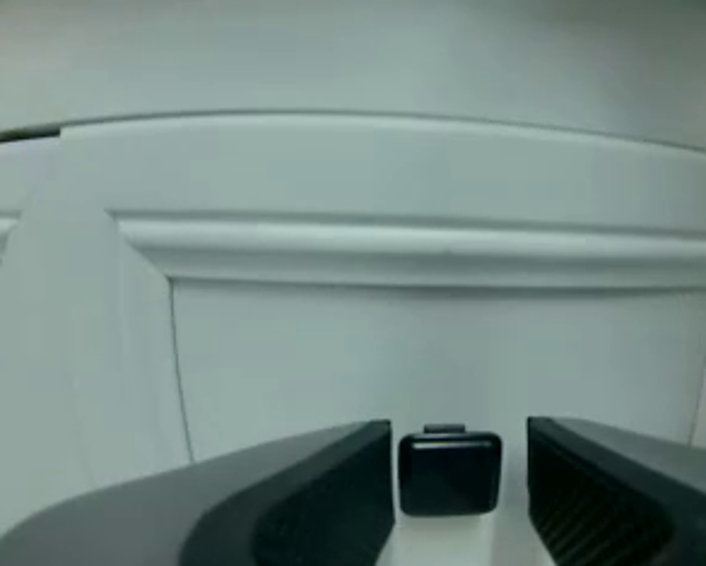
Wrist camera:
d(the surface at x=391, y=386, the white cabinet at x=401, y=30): 0.123m
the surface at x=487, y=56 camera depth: 0.103m
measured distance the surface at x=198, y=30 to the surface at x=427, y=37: 0.086m
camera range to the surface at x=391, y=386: 0.123m
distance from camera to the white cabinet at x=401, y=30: 0.107m
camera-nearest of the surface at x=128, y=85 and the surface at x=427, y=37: the surface at x=427, y=37
